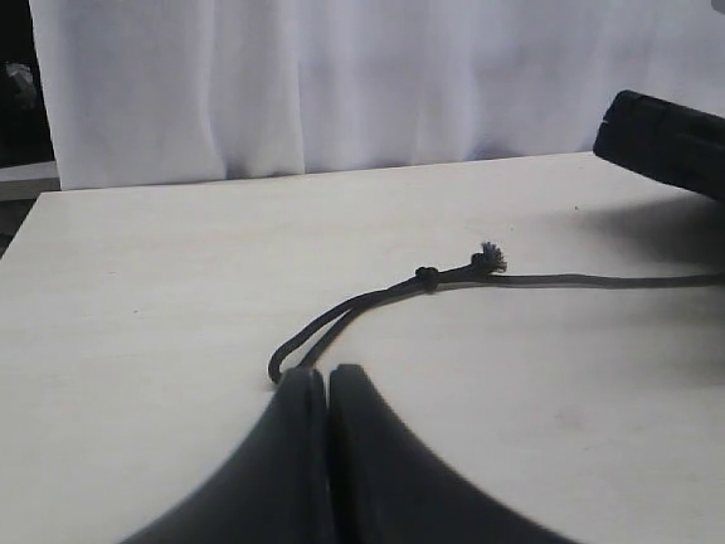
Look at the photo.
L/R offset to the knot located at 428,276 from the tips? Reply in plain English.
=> Measured left/right from the fingertips, the knot located at 428,276 sits 0.083 meters right.
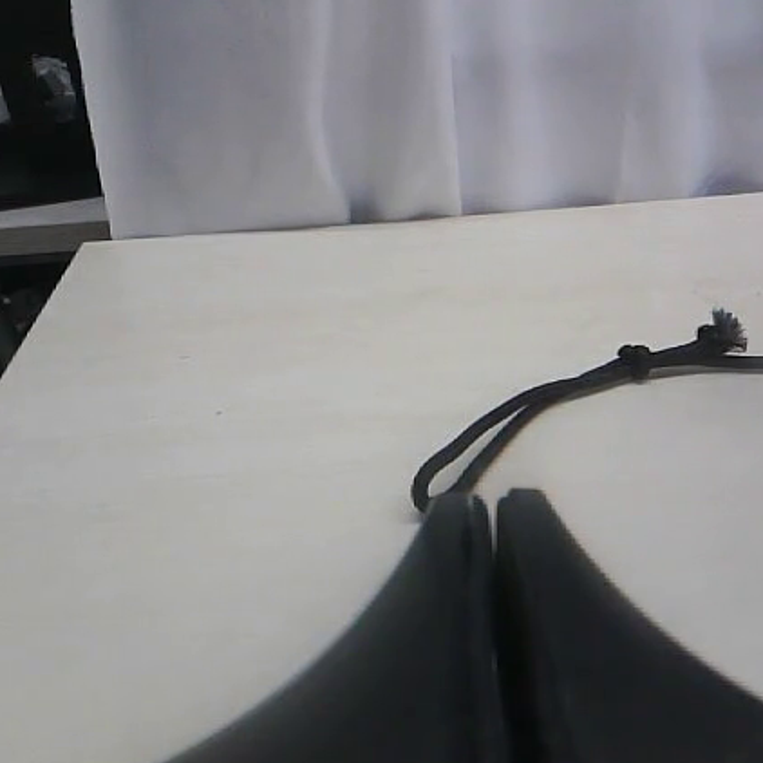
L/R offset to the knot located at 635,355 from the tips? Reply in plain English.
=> Measured left/right from the fingertips, the knot located at 635,355 sits 0.082 meters right.
